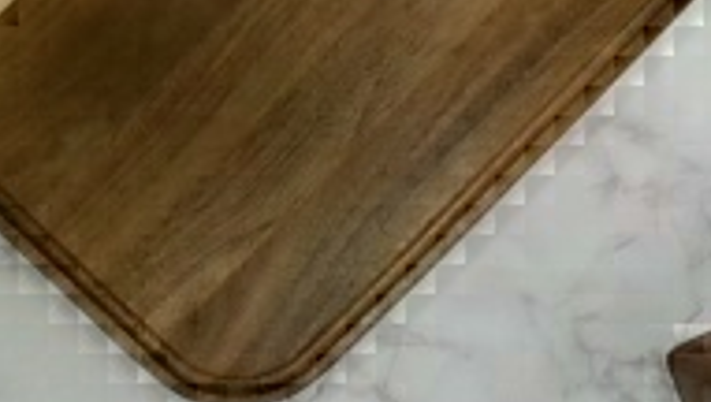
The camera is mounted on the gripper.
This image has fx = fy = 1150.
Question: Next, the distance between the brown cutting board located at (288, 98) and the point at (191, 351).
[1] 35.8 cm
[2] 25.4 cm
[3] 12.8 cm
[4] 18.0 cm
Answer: [3] 12.8 cm

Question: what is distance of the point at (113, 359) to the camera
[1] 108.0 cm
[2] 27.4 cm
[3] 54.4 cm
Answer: [3] 54.4 cm

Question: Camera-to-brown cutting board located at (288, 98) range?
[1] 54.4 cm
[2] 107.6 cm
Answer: [1] 54.4 cm

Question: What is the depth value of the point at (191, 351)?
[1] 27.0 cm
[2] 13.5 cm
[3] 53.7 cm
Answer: [3] 53.7 cm

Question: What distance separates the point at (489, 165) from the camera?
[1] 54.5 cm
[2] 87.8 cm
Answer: [1] 54.5 cm

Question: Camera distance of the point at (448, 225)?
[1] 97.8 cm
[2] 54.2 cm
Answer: [2] 54.2 cm

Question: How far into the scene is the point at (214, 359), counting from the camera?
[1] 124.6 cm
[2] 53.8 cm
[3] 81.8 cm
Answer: [2] 53.8 cm

